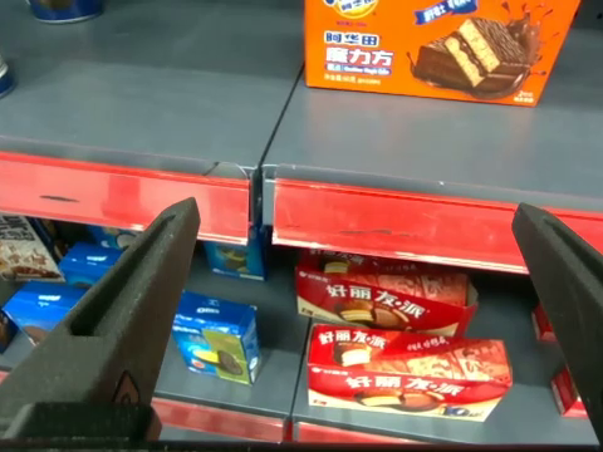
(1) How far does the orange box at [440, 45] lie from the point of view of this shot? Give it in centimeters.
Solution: 24.3
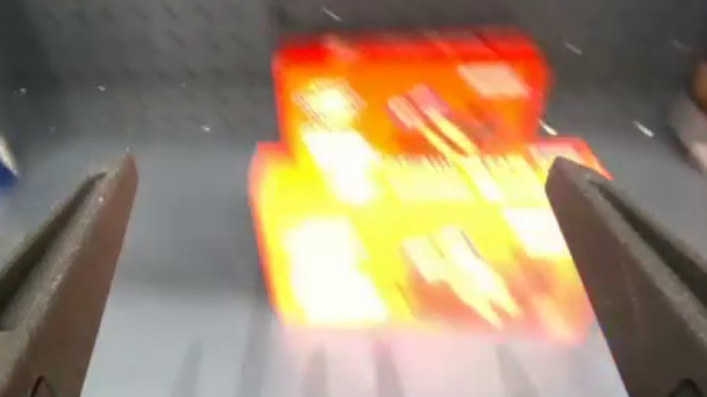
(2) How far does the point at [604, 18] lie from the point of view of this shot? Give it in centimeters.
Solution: 33.8
